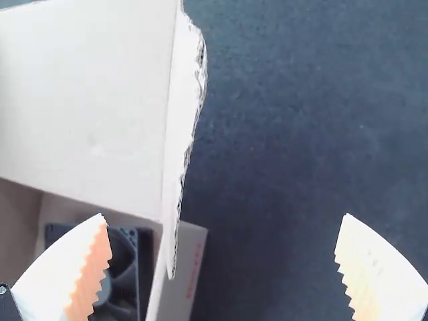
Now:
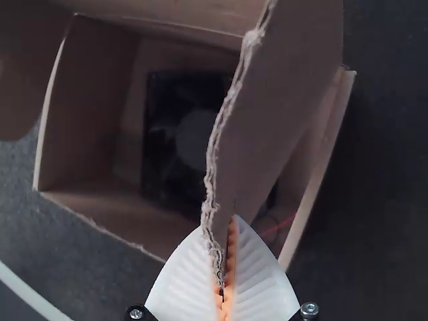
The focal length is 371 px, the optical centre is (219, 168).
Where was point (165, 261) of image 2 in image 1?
out of view
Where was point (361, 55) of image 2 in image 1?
[217, 198]
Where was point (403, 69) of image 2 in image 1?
[257, 203]
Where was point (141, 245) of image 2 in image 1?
out of view
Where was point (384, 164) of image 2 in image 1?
[246, 290]
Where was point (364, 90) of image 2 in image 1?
[220, 229]
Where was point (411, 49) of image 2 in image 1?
[265, 182]
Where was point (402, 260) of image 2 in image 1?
out of view
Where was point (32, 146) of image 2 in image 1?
out of view
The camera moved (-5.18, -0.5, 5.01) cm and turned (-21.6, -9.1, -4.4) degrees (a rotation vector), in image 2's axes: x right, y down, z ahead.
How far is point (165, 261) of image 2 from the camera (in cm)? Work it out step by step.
Match in image 1: out of view, so can't triangulate
Estimated depth ~ 19.8 cm
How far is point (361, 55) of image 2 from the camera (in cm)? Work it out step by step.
Match in image 1: (217, 198)
Lens distortion: too large to triangulate
Estimated depth ~ 22.7 cm
